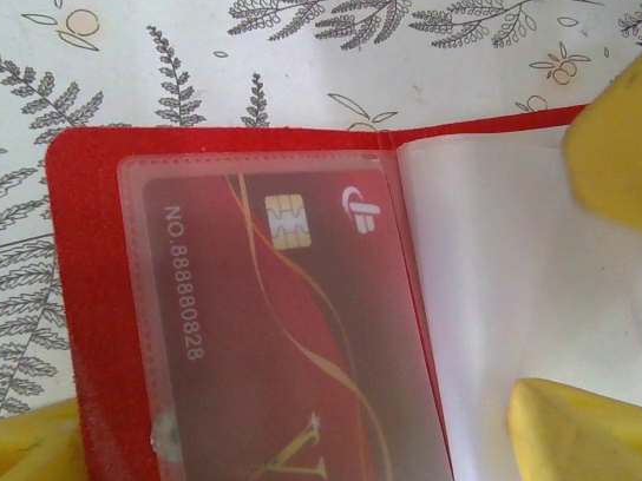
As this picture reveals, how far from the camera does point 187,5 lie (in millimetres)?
115

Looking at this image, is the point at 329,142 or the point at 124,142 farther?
the point at 329,142

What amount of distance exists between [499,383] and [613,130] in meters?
0.06

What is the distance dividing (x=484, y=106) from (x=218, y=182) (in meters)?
0.08

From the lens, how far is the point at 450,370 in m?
0.10

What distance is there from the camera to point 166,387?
0.249ft

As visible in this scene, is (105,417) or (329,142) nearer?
(105,417)

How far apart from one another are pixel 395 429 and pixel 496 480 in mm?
26

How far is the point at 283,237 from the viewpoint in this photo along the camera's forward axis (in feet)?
0.29

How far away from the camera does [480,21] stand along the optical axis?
0.426 feet

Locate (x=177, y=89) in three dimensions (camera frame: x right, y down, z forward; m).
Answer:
(-0.035, -0.037, 0.111)

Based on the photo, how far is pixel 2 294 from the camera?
9.5 cm

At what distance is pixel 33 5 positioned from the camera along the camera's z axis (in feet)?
0.36

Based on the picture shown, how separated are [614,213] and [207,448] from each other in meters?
0.10

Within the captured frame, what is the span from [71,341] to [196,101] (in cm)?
6.4

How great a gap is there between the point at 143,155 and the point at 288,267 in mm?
33

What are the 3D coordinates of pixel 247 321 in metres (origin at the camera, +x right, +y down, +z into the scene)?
(-0.013, 0.015, 0.083)

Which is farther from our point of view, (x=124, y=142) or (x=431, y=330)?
(x=431, y=330)

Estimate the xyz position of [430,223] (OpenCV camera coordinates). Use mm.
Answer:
(25, -4, 104)

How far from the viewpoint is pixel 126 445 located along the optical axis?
0.07 meters

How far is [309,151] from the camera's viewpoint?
0.320 feet
